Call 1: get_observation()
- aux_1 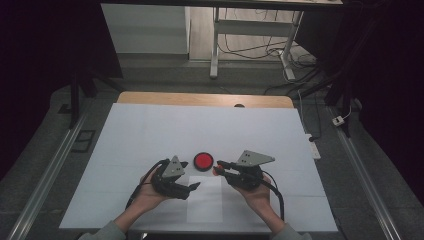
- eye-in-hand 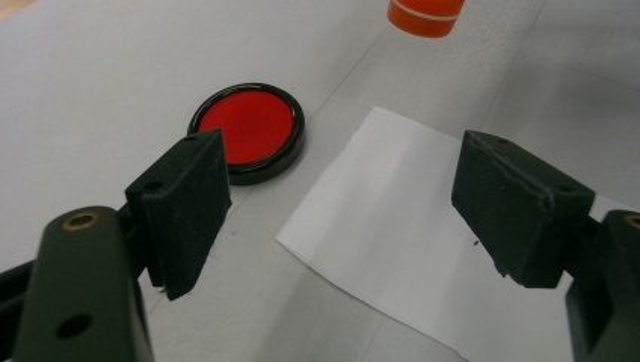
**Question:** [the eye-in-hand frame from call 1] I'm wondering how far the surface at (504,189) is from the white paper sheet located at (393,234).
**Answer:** 9.7 cm

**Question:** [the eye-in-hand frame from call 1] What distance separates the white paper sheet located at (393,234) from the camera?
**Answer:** 16.4 cm

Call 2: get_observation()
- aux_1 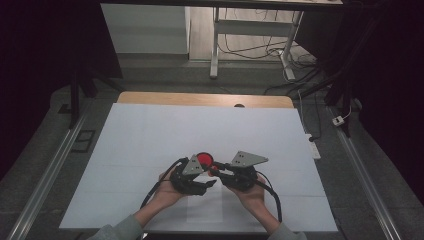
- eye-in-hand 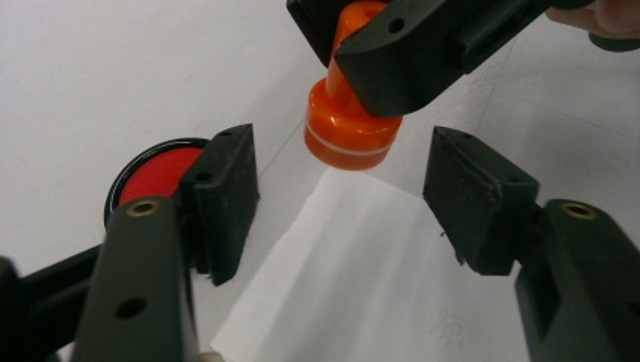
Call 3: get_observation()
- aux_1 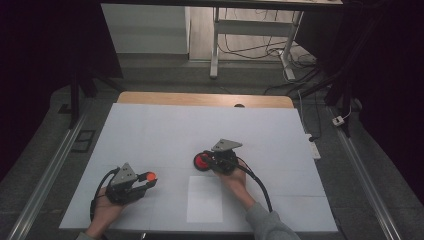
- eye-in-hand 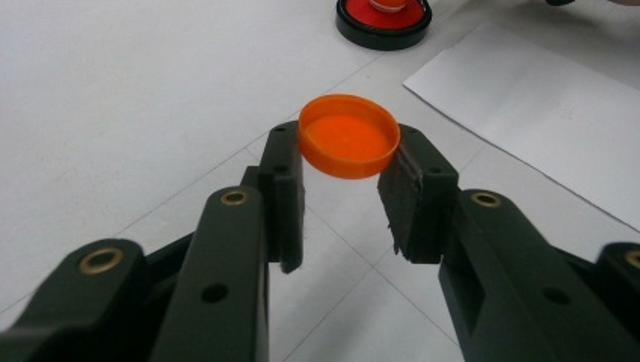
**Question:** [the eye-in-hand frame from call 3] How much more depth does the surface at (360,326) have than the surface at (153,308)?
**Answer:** 6.8 cm

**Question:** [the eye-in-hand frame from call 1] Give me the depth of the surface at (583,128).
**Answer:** 19.2 cm

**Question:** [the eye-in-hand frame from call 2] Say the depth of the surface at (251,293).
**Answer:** 14.5 cm

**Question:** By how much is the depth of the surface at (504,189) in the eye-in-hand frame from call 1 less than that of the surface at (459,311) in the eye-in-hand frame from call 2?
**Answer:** 6.9 cm

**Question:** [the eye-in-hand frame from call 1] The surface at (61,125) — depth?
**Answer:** 21.5 cm

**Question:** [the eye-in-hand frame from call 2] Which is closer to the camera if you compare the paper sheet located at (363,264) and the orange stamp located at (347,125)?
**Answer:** The orange stamp

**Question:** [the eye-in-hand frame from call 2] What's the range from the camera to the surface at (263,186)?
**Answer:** 17.4 cm

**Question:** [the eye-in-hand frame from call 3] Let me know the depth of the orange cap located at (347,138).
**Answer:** 10.6 cm

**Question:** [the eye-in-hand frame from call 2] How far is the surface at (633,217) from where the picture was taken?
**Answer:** 15.9 cm

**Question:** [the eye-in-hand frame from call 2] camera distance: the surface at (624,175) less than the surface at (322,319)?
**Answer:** No

